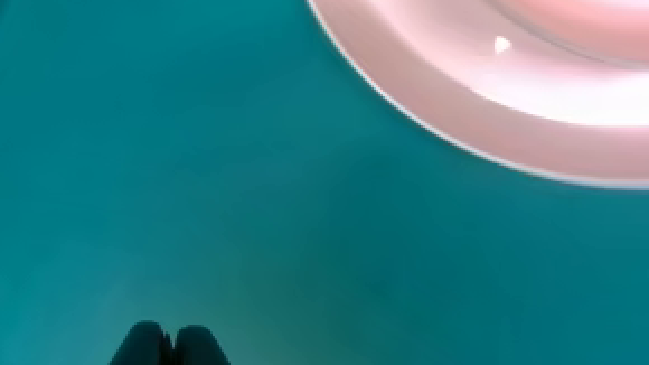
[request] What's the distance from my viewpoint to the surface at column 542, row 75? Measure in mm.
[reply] about 220 millimeters
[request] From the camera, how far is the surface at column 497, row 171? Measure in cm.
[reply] about 23.8 centimeters
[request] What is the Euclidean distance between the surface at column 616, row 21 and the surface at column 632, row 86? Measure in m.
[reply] about 0.018 meters
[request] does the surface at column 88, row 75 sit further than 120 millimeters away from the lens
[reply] yes
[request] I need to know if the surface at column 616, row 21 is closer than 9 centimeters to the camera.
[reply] no
